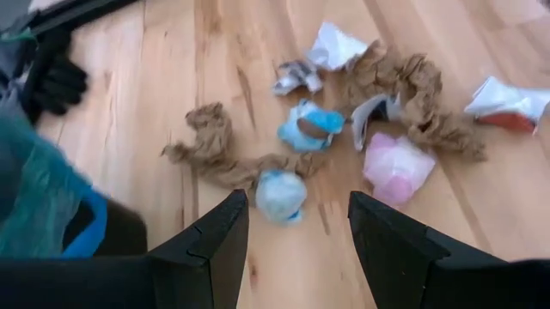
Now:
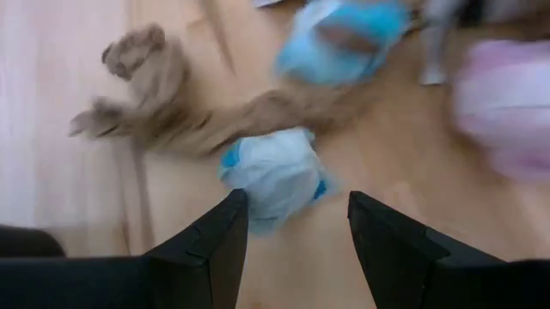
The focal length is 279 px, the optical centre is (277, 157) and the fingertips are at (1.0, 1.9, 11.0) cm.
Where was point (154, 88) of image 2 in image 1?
[210, 141]
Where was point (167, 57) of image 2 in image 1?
[223, 125]
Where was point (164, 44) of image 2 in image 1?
[221, 115]
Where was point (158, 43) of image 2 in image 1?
[217, 114]
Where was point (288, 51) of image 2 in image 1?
[283, 128]
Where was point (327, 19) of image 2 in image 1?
[302, 118]
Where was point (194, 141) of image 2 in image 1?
[226, 176]
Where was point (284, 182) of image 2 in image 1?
[285, 199]
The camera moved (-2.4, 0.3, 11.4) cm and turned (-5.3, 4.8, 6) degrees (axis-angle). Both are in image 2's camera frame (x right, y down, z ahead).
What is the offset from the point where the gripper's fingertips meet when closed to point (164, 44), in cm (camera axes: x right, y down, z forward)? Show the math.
In image 1: (221, 115)
Lens distortion: small
With the camera's turn undone = (221, 115) rotated by (5.3, -4.8, -6) degrees = (189, 95)
Shift in y = 95 - 44 = 51 px
Pixels from centre = 95 - 157 = -62 px
Depth = (focal length × move down - pixels from centre × move ahead) / shift = (279 × 0.3 - (-62) × 11.4) / 51 = (83.7 - (-706.8)) / 51 = 790.5 / 51 = 15.5 cm
Right of the camera = (x - centre x) × depth / focal length = (164 - 277) × 15.5 / 279 = -6.3 cm
Down from the camera = (y - centre y) × depth / focal length = (44 - 157) × 15.5 / 279 = -6.3 cm
From the fingertips = (right, down, depth) - fingertips = (-6.3, -6.3, 15.5) - (1.0, 1.9, 11.0) = (-7.3, -8.2, 4.5) cm
If I closed now, would that point be between the fingertips? no
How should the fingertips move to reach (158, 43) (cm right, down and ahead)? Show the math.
In image 1: (217, 114)
Lens distortion: small
With the camera's turn undone = (217, 114) rotated by (5.3, -4.8, -6) degrees = (185, 94)
Shift in y = 94 - 43 = 51 px
Pixels from centre = 94 - 157 = -63 px
Depth = (focal length × move down - pixels from centre × move ahead) / shift = (279 × 0.3 - (-63) × 11.4) / 51 = (83.7 - (-718.2)) / 51 = 801.9 / 51 = 15.7 cm
Right of the camera = (x - centre x) × depth / focal length = (158 - 277) × 15.7 / 279 = -6.7 cm
Down from the camera = (y - centre y) × depth / focal length = (43 - 157) × 15.7 / 279 = -6.4 cm
From the fingertips = (right, down, depth) - fingertips = (-6.7, -6.4, 15.7) - (1.0, 1.9, 11.0) = (-7.7, -8.3, 4.7) cm
If I closed now, would that point be between the fingertips? no
